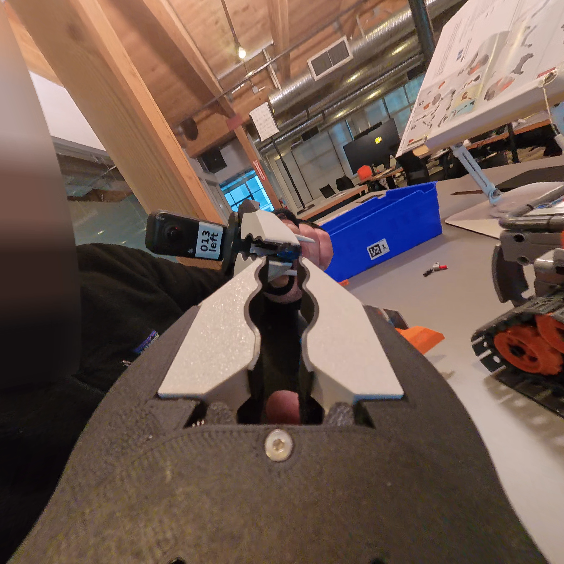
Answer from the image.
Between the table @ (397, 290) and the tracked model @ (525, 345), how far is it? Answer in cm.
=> 20.5 cm
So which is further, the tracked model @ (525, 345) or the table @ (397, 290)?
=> the table
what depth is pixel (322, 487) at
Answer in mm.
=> 44 mm
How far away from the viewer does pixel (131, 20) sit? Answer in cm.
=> 254.1 cm
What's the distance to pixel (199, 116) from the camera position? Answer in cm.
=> 476.9 cm
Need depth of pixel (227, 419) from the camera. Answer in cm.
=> 5.7 cm
